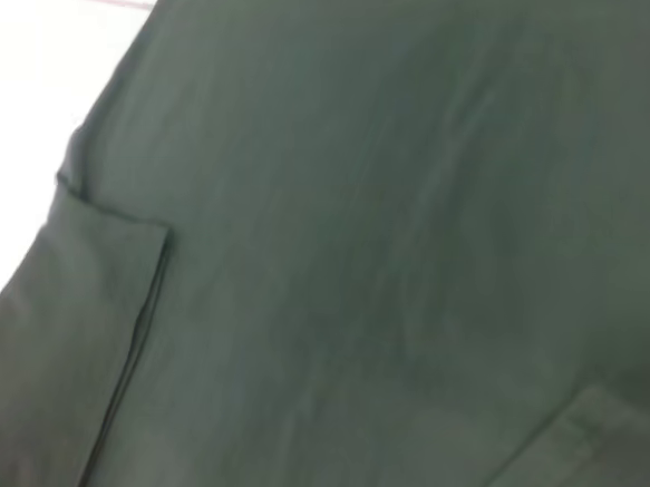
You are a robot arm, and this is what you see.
Relative to the camera, pixel [444, 466] sits at a depth of 30 cm.
Measured in 3D, the distance from pixel [516, 75] to pixel [239, 71] is 18 cm.
From where the picture was taken, pixel [456, 70] is about 39 cm away.
The image puts pixel [516, 75] at a depth of 37 cm.
Looking at pixel [603, 108] and pixel [284, 161], the camera sits closer to pixel [603, 108].
The depth of pixel [52, 103] is 51 cm.
Pixel [239, 71] appears at a camera distance of 46 cm.
